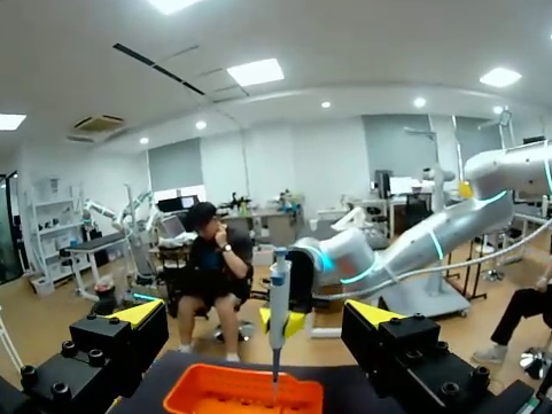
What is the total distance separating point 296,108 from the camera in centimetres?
417.2

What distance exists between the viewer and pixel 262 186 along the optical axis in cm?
517.0

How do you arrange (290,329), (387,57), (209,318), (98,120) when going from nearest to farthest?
(290,329) → (209,318) → (387,57) → (98,120)

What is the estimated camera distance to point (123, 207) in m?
4.889

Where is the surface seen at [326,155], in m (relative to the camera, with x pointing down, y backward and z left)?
(-1.084, -4.989, -1.072)

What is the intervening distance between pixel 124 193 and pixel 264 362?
5.162 m

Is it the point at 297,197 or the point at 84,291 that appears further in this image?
the point at 297,197

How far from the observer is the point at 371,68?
2.714 meters

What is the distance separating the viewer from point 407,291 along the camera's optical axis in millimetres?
2032

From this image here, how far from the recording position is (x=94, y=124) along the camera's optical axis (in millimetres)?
2981

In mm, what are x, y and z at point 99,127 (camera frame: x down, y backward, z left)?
(-1405, -3204, 2976)

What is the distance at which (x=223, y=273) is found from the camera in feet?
5.075

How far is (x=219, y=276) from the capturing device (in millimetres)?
1523

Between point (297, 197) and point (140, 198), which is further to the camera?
point (297, 197)

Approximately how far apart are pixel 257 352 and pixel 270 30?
2.754 m

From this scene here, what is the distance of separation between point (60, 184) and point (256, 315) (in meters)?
4.227

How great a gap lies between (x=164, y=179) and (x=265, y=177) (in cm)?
263.3

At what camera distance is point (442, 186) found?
1733 millimetres

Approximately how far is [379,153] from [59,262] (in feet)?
21.746

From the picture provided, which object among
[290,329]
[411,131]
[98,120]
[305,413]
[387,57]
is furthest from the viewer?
[98,120]

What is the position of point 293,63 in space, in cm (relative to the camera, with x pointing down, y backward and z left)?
(-172.9, -257.6, -24.3)

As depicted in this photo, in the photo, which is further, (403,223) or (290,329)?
(403,223)

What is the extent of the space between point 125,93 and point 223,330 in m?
2.894
